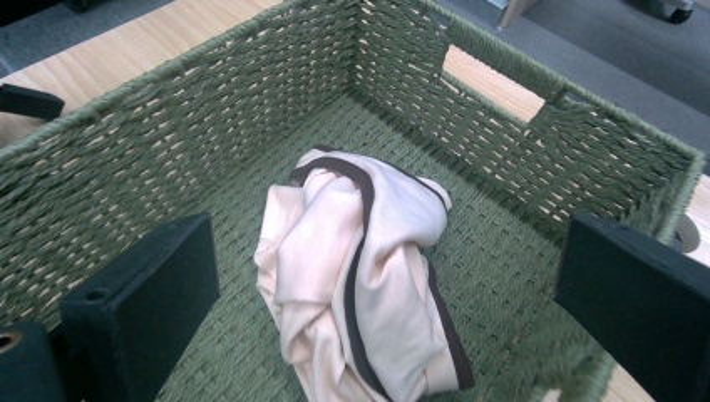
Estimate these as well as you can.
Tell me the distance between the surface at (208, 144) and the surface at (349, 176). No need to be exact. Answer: 11 cm.
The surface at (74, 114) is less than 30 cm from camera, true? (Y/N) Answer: Y.
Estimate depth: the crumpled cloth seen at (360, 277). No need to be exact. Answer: 16 cm.
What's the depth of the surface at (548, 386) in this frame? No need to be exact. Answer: 16 cm.
